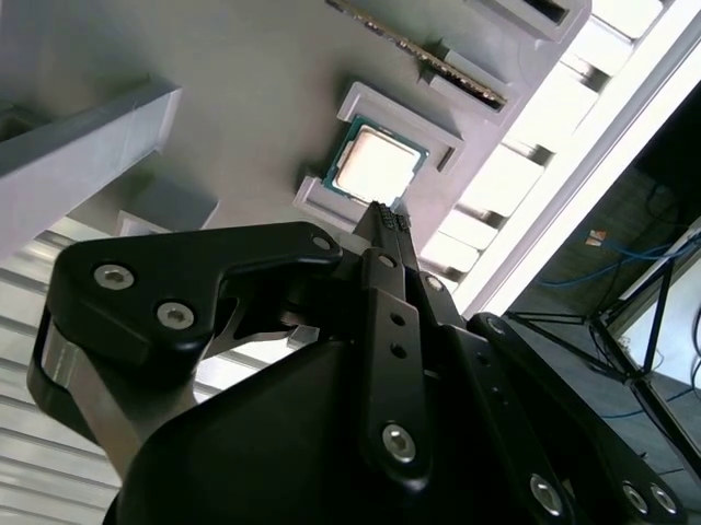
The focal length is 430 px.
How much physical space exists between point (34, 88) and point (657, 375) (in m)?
1.756

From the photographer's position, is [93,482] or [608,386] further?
[608,386]

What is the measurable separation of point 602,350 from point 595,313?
10.1cm

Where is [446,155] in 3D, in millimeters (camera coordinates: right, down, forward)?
(44, -48, 199)

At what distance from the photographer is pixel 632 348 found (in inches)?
47.80

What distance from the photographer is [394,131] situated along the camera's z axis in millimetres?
194

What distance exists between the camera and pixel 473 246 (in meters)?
0.244

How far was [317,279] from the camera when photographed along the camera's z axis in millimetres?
111

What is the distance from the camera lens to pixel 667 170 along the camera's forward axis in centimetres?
107.8

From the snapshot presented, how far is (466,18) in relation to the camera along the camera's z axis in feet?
0.585

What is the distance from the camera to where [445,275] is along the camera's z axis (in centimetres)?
25.6

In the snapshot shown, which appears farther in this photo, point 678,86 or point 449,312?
point 678,86

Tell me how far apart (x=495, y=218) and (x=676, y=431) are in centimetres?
96.1

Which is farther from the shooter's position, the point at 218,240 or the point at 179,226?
the point at 179,226

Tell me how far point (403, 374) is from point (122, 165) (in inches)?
5.96

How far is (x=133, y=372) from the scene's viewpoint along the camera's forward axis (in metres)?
0.070

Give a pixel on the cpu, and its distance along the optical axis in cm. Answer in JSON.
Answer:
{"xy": [378, 167], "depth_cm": 19.9}

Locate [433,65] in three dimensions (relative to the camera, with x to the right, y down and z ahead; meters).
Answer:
(0.033, -0.077, 0.171)
